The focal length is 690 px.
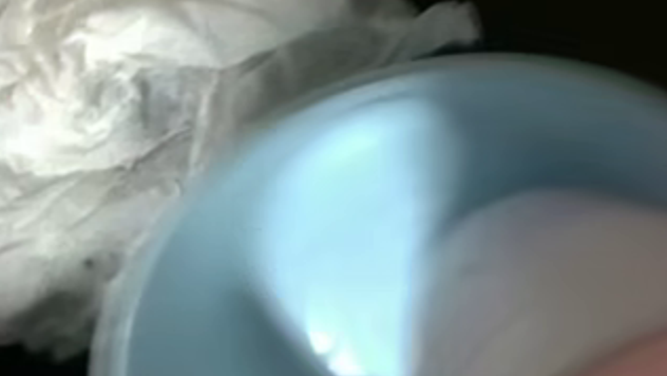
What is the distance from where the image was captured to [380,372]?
157mm

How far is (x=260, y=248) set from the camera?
14.5 centimetres

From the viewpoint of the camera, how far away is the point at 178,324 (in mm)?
140

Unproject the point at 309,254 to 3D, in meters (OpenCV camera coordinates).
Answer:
(-0.005, 0.014, 0.148)

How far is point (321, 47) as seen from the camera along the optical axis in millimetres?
126

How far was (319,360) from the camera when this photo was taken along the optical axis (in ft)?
0.511

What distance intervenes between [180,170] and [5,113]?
1.29 inches

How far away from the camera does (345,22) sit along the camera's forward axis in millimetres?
121

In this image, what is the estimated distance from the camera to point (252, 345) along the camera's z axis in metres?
0.150

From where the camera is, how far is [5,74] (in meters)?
0.128

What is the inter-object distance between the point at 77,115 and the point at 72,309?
0.167ft

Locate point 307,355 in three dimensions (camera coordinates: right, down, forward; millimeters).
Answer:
(-6, 38, 155)

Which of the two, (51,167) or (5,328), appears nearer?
(51,167)

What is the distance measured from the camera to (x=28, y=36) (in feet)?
0.410

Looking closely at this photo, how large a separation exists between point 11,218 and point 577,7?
122 millimetres

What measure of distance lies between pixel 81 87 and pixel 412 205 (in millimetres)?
67

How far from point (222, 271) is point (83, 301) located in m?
0.037

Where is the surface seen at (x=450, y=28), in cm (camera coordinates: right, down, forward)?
(2.3, -3.0, 13.0)

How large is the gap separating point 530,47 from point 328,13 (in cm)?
4.8

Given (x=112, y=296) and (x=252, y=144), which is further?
(x=112, y=296)
